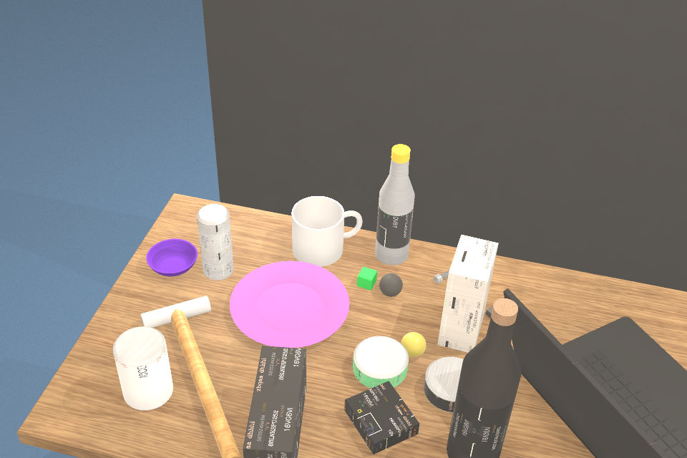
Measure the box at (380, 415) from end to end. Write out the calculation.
Actual span ≈ 9.1 cm
Opposite edges: (364, 391), (398, 442)
Span in the image = √((398 − 364)² + (442 − 391)²) = 61 px
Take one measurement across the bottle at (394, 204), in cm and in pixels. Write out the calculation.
Actual span ≈ 5.8 cm
Opposite edges: (378, 203), (412, 206)
Span in the image = √((412 − 378)² + (206 − 203)²) = 34 px
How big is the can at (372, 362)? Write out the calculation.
Actual span ≈ 8.4 cm
Opposite edges: (353, 362), (408, 362)
Span in the image = 408 − 353 = 55 px
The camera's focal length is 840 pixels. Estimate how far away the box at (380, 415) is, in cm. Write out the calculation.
Distance from the camera = focal length × actual span ÷ span in the image = 840 × 9.1 ÷ 61 = 125.3 cm
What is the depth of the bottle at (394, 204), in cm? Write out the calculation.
Distance from the camera = focal length × actual span ÷ span in the image = 840 × 5.8 ÷ 34 = 143.3 cm
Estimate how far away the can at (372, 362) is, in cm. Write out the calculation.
Distance from the camera = focal length × actual span ÷ span in the image = 840 × 8.4 ÷ 55 = 128.3 cm
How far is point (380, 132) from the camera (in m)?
1.706
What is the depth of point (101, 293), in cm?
238.7
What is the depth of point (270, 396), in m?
1.160
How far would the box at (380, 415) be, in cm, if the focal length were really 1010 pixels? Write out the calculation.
Distance from the camera = focal length × actual span ÷ span in the image = 1010 × 9.1 ÷ 61 = 150.7 cm
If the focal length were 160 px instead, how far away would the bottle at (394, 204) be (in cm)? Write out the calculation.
Distance from the camera = focal length × actual span ÷ span in the image = 160 × 5.8 ÷ 34 = 27.3 cm
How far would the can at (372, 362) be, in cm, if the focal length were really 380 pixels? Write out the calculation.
Distance from the camera = focal length × actual span ÷ span in the image = 380 × 8.4 ÷ 55 = 58.0 cm
